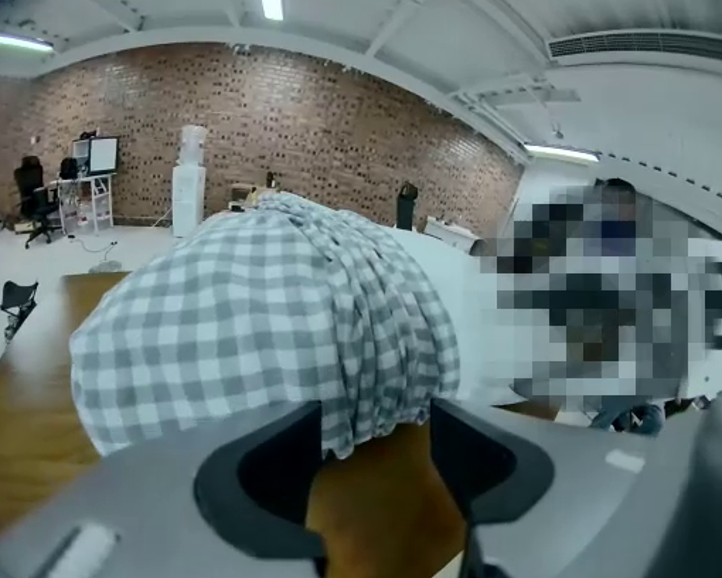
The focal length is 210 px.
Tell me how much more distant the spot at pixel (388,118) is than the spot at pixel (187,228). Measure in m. 0.43 m
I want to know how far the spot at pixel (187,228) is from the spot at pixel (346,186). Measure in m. 2.10 m
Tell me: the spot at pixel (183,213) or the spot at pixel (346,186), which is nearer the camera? The spot at pixel (183,213)
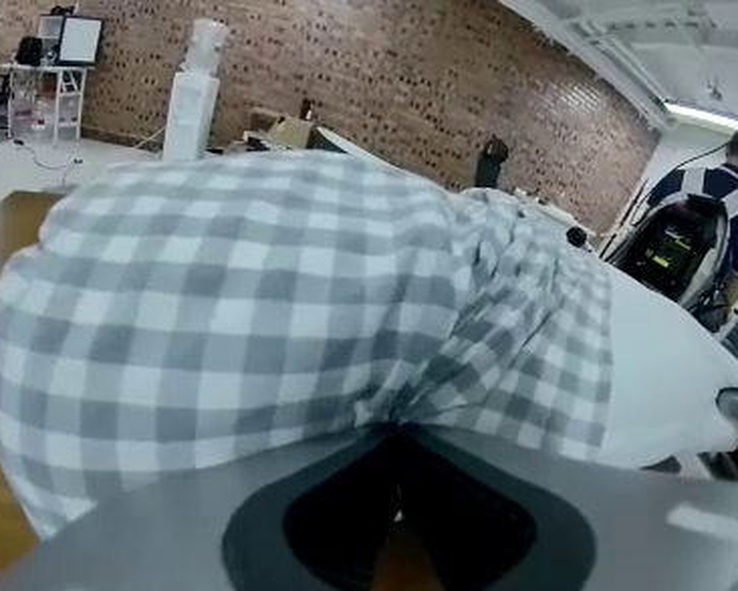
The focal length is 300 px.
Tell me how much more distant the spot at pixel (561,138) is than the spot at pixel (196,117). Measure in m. 0.83 m
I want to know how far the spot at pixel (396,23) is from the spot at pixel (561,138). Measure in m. 2.29 m
